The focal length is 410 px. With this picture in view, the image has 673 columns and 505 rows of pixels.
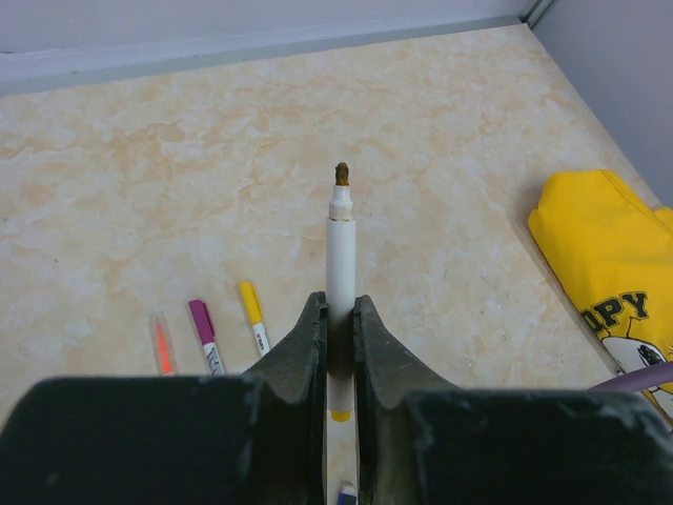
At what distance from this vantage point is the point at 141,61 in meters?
0.468

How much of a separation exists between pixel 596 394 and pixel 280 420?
31mm

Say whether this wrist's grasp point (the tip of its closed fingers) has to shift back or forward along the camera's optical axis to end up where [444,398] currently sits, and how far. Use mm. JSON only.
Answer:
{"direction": "back", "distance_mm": 111}

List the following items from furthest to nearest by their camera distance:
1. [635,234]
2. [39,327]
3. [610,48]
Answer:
[610,48] → [635,234] → [39,327]

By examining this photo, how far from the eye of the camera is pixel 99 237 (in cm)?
37.5

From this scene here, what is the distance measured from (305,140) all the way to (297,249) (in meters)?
0.142

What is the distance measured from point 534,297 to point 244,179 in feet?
1.189

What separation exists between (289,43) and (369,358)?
1.819 ft

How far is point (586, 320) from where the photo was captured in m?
0.486

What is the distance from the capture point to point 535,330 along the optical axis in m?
0.469

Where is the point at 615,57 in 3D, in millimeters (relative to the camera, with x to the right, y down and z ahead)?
(442, -316, 655)

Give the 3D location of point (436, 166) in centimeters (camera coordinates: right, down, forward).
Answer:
(12.2, -11.0, 52.5)

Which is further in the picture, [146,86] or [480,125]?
[480,125]

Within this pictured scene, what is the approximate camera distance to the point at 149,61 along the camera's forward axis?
0.472m

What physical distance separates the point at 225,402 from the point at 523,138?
2.119ft

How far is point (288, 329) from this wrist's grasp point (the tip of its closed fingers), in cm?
25.3

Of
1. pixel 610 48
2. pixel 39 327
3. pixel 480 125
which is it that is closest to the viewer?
pixel 39 327

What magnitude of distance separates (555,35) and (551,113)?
20.1cm

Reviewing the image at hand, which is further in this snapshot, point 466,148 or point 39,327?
point 466,148

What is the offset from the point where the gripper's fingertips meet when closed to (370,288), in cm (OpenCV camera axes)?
(2.9, 1.8, 28.3)

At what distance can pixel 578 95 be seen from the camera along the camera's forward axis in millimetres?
676

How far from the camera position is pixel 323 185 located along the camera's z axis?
465 millimetres

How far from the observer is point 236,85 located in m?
0.487

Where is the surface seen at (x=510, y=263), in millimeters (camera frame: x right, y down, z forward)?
(204, 13, 497)

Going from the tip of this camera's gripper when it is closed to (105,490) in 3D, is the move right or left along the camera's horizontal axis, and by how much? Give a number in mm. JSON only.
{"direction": "left", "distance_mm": 18}

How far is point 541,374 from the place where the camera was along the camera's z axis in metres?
0.449
